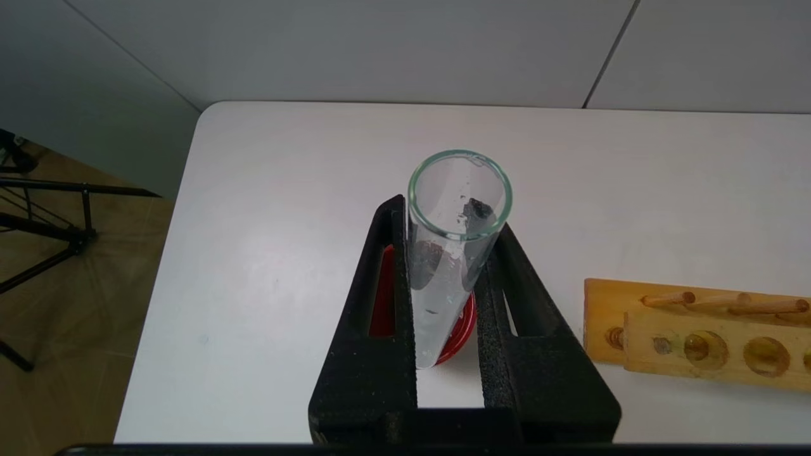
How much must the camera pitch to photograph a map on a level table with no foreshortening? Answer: approx. 17°
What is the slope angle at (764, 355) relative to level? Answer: approx. 9°
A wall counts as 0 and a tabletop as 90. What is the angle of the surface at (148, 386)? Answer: approx. 90°
